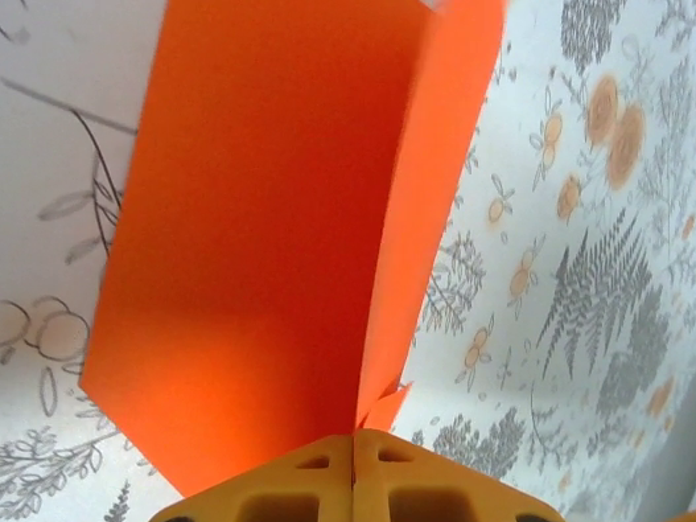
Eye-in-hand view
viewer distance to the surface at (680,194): 0.343 m
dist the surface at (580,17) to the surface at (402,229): 0.123 m
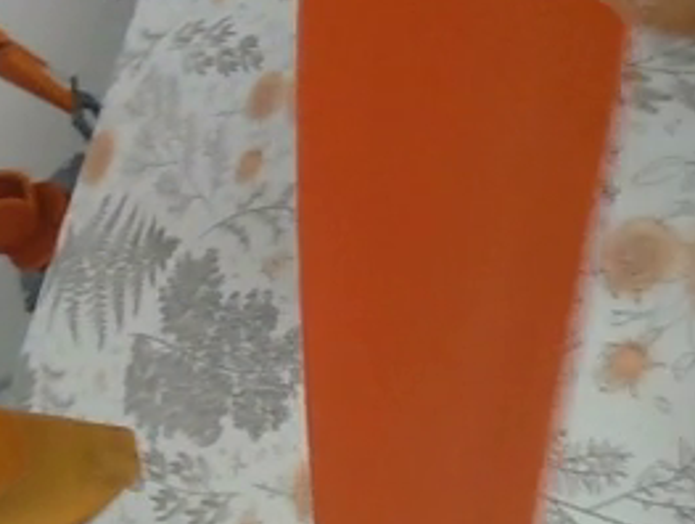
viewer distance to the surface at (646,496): 0.337 m
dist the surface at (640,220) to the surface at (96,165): 0.424 m
